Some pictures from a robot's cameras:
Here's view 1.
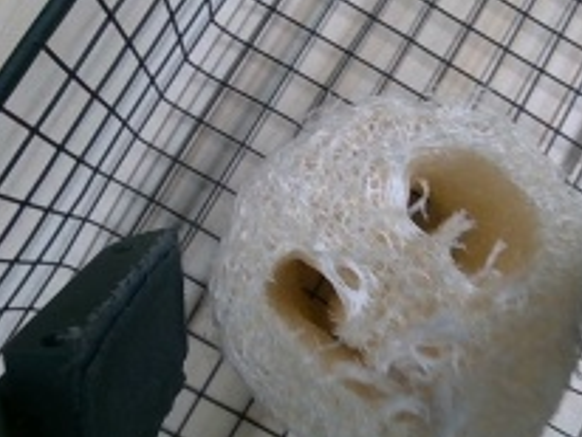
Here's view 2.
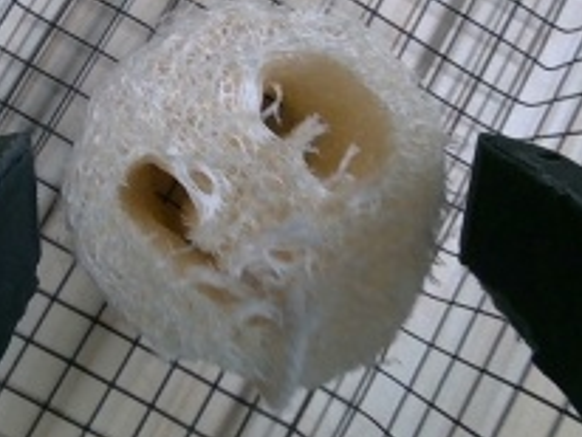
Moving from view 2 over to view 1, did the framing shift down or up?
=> Up
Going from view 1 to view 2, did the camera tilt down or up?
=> Down
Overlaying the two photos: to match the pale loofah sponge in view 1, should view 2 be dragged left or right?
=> Right
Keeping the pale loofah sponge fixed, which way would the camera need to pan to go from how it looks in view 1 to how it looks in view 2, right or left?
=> Right
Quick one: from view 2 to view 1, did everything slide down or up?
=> Down
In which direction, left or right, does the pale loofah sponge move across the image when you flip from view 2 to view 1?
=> Right
